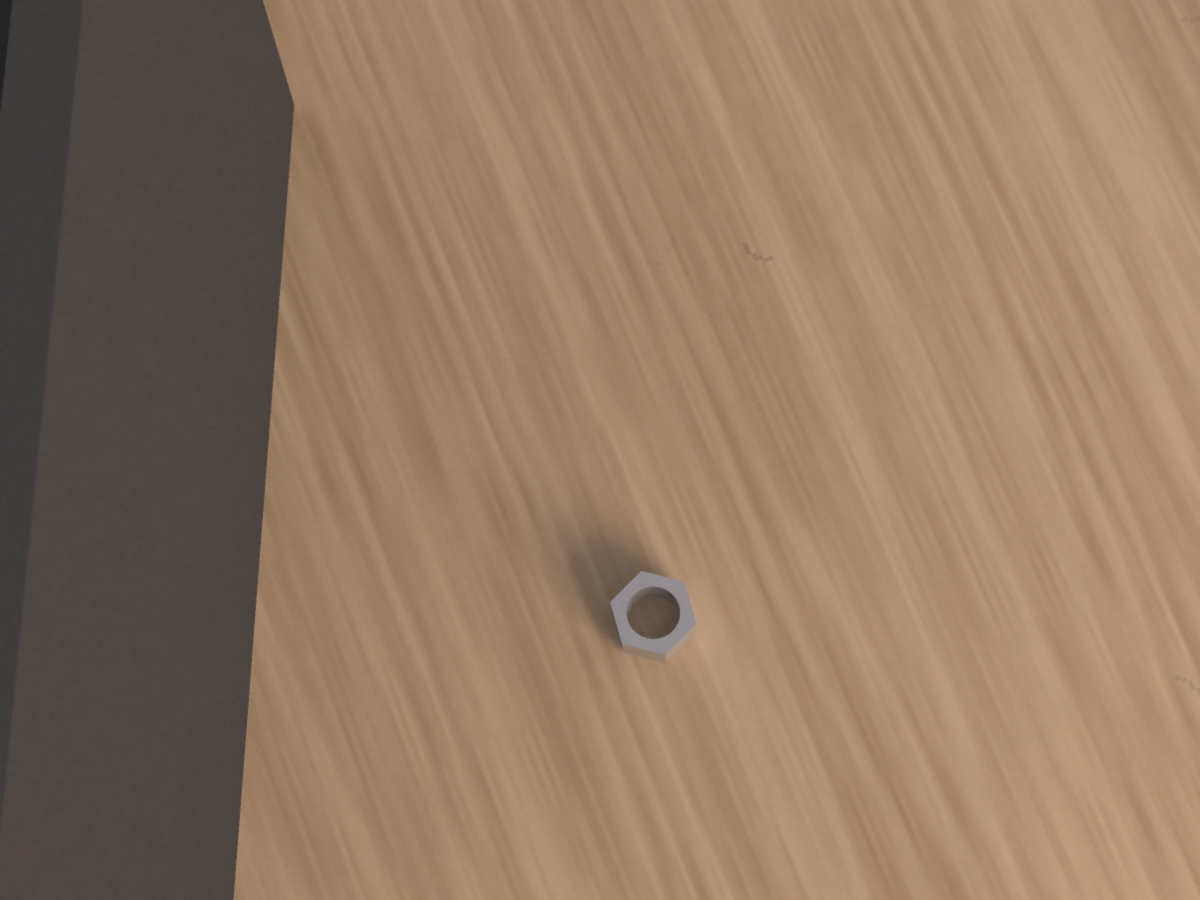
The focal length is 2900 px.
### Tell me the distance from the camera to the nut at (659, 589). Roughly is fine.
About 483 mm.

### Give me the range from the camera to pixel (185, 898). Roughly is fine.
I'd estimate 428 mm.

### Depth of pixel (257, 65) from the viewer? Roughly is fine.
It's about 470 mm away.

